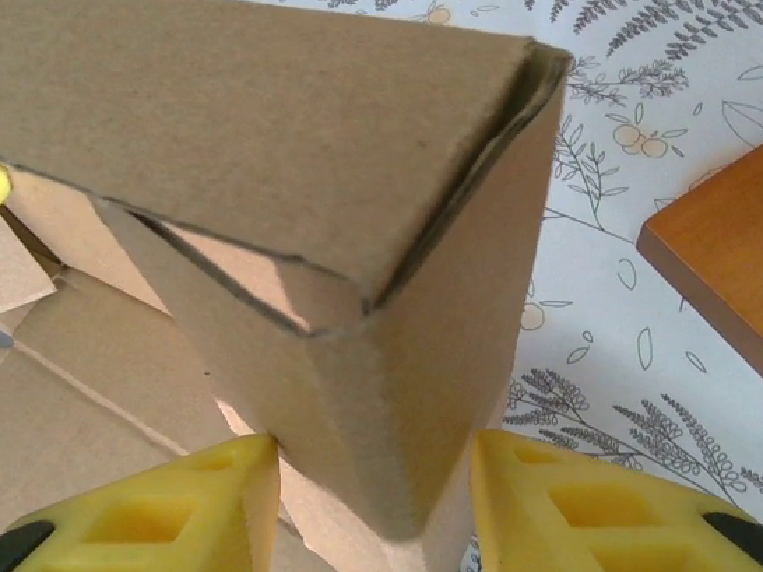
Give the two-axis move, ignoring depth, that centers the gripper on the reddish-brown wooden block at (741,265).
right 10.3 cm, then up 0.5 cm
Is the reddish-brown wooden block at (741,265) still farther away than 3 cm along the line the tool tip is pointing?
yes
